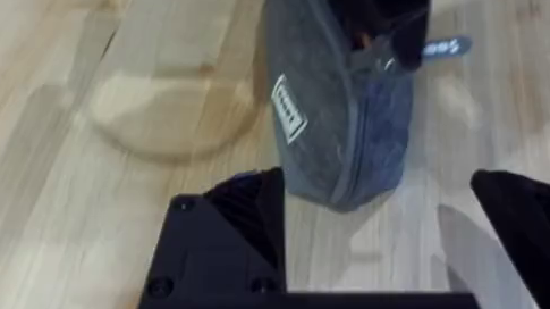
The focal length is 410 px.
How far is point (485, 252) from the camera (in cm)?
24.8
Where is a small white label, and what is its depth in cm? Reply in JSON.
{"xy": [293, 120], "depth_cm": 24.3}
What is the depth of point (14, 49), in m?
0.33
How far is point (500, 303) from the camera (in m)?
0.23
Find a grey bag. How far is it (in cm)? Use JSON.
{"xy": [346, 27], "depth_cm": 19.4}
